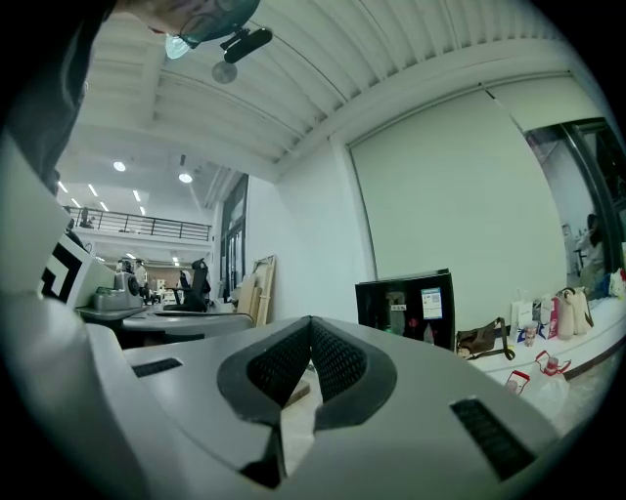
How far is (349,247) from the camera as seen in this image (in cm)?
130.5

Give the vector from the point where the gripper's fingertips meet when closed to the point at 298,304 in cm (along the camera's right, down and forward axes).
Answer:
(-15.9, 60.6, 154.5)

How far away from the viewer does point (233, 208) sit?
15.566 ft

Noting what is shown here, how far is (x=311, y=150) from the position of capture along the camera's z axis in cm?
179.9

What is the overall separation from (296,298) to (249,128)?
86.27 inches

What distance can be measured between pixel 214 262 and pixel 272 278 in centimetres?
452.4

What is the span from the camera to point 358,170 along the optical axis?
1486 millimetres

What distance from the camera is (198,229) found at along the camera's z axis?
558.9 centimetres

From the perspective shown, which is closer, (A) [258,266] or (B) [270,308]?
(B) [270,308]

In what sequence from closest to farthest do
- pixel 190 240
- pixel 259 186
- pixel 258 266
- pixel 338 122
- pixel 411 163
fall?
1. pixel 411 163
2. pixel 338 122
3. pixel 258 266
4. pixel 259 186
5. pixel 190 240

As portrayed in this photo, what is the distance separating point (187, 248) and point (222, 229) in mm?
1871

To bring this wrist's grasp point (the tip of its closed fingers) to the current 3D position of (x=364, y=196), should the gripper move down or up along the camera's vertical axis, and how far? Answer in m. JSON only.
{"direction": "up", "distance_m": 0.577}

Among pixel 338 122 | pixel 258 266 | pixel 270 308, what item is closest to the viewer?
pixel 338 122

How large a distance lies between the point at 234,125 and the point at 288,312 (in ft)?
8.016

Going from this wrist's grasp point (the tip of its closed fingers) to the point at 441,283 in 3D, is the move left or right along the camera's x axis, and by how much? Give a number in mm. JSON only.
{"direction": "right", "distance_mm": 454}

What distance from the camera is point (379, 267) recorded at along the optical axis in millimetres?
1258

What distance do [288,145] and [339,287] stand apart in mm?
1985

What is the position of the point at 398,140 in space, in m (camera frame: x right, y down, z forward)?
(0.868, -1.097, 1.178)

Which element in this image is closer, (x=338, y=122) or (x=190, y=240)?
(x=338, y=122)

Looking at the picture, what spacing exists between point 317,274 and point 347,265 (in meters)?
0.366

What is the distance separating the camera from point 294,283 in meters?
1.730

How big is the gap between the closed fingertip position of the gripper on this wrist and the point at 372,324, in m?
0.601

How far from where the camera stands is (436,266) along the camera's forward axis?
0.940 m

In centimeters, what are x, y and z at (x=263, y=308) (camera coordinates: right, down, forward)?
(-64.7, 79.2, 179.9)

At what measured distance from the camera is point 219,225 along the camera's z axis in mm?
5522

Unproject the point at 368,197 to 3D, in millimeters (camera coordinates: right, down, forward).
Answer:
(555, -504, 1390)
